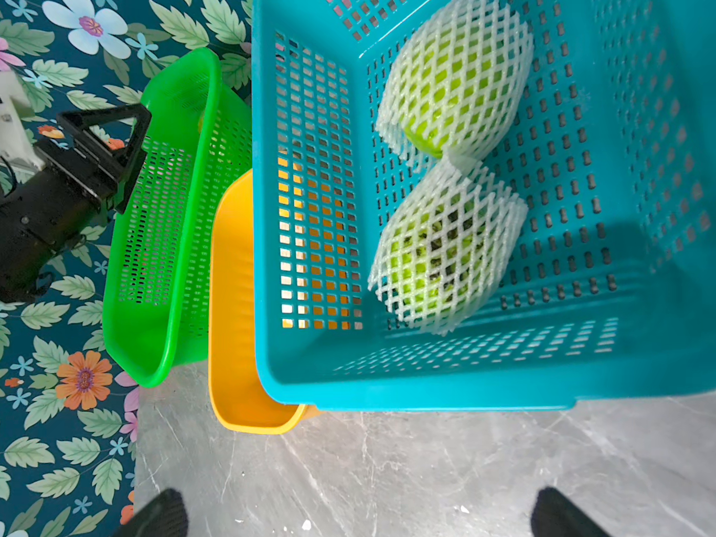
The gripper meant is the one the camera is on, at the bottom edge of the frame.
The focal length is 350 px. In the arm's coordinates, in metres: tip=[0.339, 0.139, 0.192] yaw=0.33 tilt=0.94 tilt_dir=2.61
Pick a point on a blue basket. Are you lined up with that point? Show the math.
Blue basket: pixel (670, 245)
Spot straight below the gripper: (541, 435)
Error right in the image ≈ 0.075 m
Error up in the image ≈ 0.089 m
Image right, in the arm's axes = (cos(yaw), sin(yaw)) = (cos(0.33), sin(0.33)) = (0.946, 0.324)
Image up, in the arm's axes = (-sin(yaw), cos(yaw)) = (-0.324, 0.946)
Move = error right · image right + error up · image up = 0.075 · (0.946, 0.324) + 0.089 · (-0.324, 0.946) = (0.042, 0.108) m
Goal = tip + move = (0.339, 0.139) + (0.042, 0.108) = (0.381, 0.247) m
Length of the move = √(0.042² + 0.108²) = 0.116 m
Lined up (within 0.02 m)? 0.116 ≥ 0.02, so no
